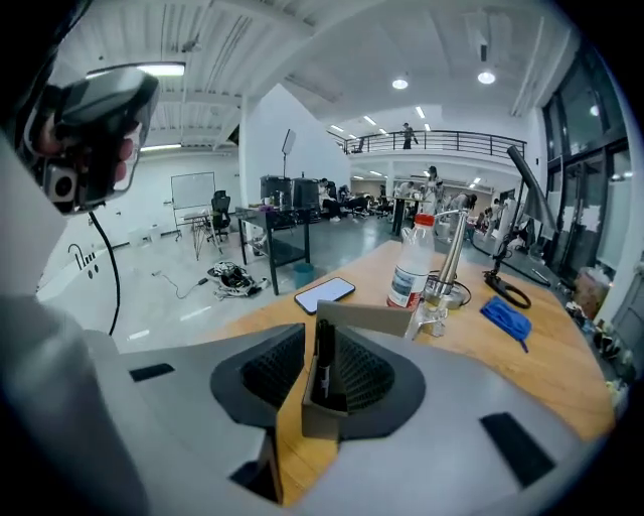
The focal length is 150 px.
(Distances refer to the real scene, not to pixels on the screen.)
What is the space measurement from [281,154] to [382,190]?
3.413 meters

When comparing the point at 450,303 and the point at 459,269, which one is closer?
the point at 450,303

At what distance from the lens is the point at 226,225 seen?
322.7cm

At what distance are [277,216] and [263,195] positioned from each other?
5.487 ft

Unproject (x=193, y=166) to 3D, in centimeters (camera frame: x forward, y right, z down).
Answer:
(316.5, -357.3, -246.8)

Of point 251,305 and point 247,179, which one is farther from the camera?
point 247,179

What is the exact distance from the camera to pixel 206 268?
2.018m

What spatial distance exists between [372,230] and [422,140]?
4.079 metres

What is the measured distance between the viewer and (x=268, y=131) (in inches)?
92.39

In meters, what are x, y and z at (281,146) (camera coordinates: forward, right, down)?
(2.681, -0.813, -2.212)

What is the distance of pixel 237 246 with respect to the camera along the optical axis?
2.799 metres

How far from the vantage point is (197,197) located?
3.436 metres

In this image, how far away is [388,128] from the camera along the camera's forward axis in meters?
4.140

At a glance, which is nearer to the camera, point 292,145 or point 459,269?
point 459,269

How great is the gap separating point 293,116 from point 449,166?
5000 mm

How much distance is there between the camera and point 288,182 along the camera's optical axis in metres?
2.811

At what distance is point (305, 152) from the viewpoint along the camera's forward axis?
320.6 cm
